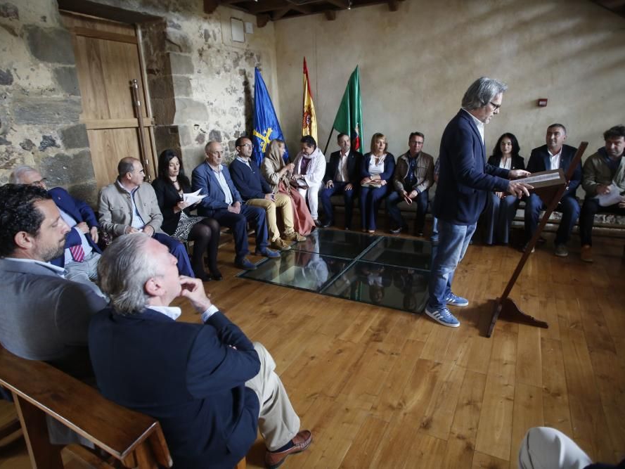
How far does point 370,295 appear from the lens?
3.07 meters

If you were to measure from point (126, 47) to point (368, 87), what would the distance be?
279 cm

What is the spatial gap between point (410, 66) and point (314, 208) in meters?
2.04

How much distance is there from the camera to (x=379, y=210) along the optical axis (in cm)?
527

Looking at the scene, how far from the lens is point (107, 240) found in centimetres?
294

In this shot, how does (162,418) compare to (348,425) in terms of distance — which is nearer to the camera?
(162,418)

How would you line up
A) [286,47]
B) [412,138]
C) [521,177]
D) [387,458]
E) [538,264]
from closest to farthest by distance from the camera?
[387,458]
[521,177]
[538,264]
[412,138]
[286,47]

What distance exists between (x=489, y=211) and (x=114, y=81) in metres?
3.86

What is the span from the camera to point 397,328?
2610 mm

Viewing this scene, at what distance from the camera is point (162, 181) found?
3.40 m

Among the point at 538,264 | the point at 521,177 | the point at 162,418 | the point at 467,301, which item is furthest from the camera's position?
the point at 538,264

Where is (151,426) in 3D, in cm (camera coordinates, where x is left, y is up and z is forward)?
(40, -47, 99)

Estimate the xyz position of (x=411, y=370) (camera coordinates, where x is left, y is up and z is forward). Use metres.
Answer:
(-0.53, -0.73, 2.19)

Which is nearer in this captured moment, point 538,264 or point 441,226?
point 441,226

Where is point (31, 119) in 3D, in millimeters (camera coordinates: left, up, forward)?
(2038, 837, 2898)

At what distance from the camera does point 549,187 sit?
7.14ft

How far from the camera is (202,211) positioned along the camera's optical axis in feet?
12.1

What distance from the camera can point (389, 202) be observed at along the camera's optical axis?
456cm

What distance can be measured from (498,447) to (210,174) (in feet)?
9.92

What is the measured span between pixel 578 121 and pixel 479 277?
7.58 feet

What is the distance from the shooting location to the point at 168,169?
3.41 metres

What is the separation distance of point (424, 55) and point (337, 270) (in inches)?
115
